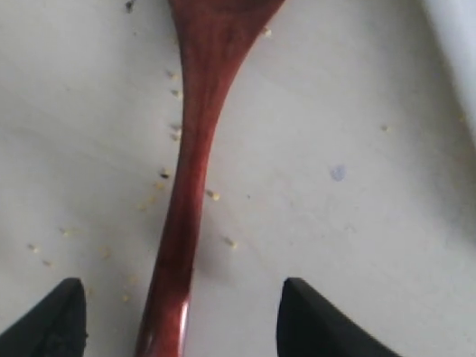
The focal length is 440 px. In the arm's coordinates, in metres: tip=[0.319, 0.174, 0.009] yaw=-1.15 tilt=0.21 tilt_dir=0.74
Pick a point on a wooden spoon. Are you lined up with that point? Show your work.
Wooden spoon: pixel (219, 25)
Where the gripper would land: (185, 291)
Error right in the picture ≈ 0.008 m
Error up in the picture ≈ 0.076 m
Picture right, in the arm's axes = (cos(yaw), sin(yaw)) = (cos(-1.15), sin(-1.15)) = (0.408, -0.913)
Picture up, in the arm's axes = (-sin(yaw), cos(yaw)) = (0.913, 0.408)
Move = error right × picture right + error up × picture up = 0.008 × (0.408, -0.913) + 0.076 × (0.913, 0.408) = (0.073, 0.024) m
Target = tip + move = (0.319, 0.174) + (0.073, 0.024) = (0.392, 0.198) m
Length of the move = √(0.073² + 0.024²) = 0.077 m
Lined up (within 0.02 m)? 0.077 ≥ 0.02, so no
